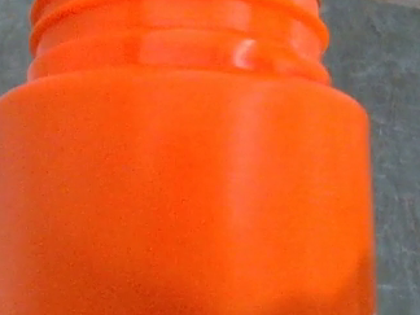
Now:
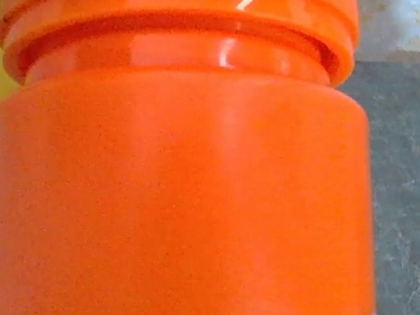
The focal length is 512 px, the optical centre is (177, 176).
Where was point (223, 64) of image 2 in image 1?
moved
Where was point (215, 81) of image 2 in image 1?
moved
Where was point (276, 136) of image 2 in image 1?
moved
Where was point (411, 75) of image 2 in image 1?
out of view
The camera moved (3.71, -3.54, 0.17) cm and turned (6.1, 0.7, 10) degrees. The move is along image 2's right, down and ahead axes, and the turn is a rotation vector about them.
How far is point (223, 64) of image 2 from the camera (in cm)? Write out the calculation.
In image 1: it moved, so can't triangulate
Estimated depth ~ 5.3 cm
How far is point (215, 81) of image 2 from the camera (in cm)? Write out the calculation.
In image 1: it moved, so can't triangulate
Estimated depth ~ 4.9 cm
